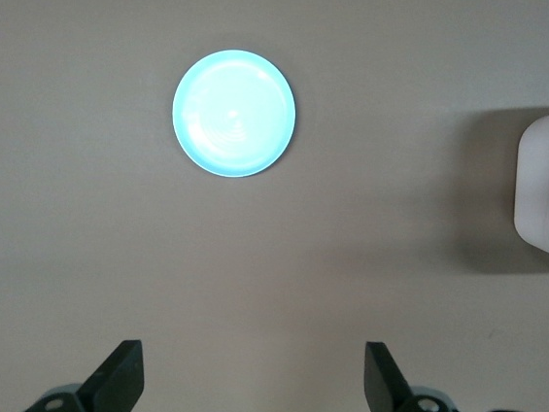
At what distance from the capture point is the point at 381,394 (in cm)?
12.5

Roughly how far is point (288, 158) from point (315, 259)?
0.168m

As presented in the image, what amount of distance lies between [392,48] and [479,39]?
0.127 meters

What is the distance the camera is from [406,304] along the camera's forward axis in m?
0.609

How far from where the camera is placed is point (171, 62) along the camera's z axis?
58.2 cm

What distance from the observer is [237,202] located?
0.603 metres

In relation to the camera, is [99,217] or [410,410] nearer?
[410,410]

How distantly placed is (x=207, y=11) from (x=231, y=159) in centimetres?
22.3

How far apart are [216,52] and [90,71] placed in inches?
7.79

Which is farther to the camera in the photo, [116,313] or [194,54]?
[116,313]

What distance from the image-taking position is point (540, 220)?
496mm

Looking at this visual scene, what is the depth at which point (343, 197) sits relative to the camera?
594 mm

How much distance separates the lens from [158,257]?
0.620 meters

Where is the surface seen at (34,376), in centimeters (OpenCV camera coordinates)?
(-42.9, 30.5, 65.8)

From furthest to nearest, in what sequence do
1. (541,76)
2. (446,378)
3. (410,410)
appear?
1. (446,378)
2. (541,76)
3. (410,410)

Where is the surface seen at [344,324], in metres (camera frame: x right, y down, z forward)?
(0.117, 0.197, 0.618)

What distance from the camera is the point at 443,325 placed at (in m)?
0.610

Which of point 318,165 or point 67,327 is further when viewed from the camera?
point 67,327

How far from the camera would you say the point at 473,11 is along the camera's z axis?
55.2 cm

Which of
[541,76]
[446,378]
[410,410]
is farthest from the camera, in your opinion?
[446,378]

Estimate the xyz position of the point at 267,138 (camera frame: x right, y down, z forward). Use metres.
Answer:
(-0.010, -0.103, 0.581)

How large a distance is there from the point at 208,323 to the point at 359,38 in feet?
1.671

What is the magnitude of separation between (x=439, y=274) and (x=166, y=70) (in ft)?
1.761
